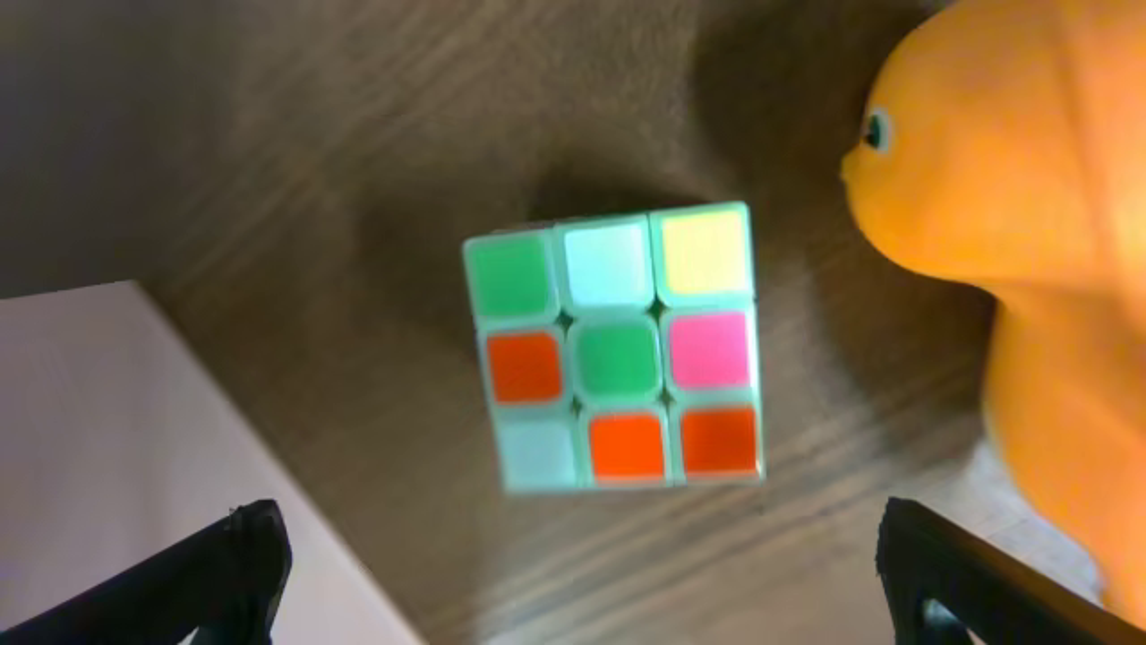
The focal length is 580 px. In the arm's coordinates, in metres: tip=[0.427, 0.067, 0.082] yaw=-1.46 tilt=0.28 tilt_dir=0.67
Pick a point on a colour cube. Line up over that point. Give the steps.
Colour cube: at (615, 296)
Where the gripper would land: (589, 456)
Gap right in the image ≈ 0.005 m
Gap up in the image ≈ 0.035 m
Image right, in the arm's axes = (cos(yaw), sin(yaw)) = (cos(-1.46), sin(-1.46)) = (0.111, -0.994)
Image up, in the arm's axes = (-sin(yaw), cos(yaw)) = (0.994, 0.111)
Move = gap right × image right + gap up × image up = 0.005 × (0.111, -0.994) + 0.035 × (0.994, 0.111) = (0.035, -0.001) m
Target = tip + move = (0.427, 0.067) + (0.035, -0.001) = (0.462, 0.066) m
Distance to move = √(0.035² + (-0.001)²) = 0.035 m
Lined up to begin with (within 0.02 m)? 0.035 ≥ 0.02, so no
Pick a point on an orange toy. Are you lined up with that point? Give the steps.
Orange toy: at (996, 162)
Where the gripper would land: (589, 456)
Gap right in the image ≈ 0.073 m
Gap up in the image ≈ 0.061 m
Image right, in the arm's axes = (cos(yaw), sin(yaw)) = (cos(-1.46), sin(-1.46)) = (0.111, -0.994)
Image up, in the arm's axes = (-sin(yaw), cos(yaw)) = (0.994, 0.111)
Move = gap right × image right + gap up × image up = 0.073 × (0.111, -0.994) + 0.061 × (0.994, 0.111) = (0.069, -0.066) m
Target = tip + move = (0.427, 0.067) + (0.069, -0.066) = (0.496, 0.001) m
Distance to move = √(0.069² + (-0.066)²) = 0.095 m
Lined up (within 0.02 m)? 0.095 ≥ 0.02, so no
